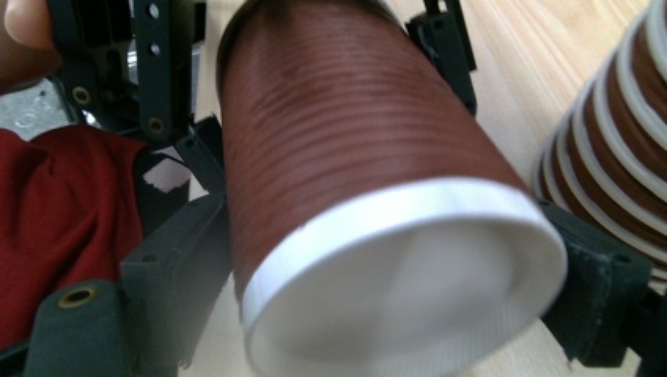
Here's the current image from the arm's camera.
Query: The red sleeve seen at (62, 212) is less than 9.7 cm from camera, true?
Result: no
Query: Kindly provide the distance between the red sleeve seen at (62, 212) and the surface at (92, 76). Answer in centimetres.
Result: 18.5 cm
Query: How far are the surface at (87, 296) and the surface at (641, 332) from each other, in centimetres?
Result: 10.0 cm
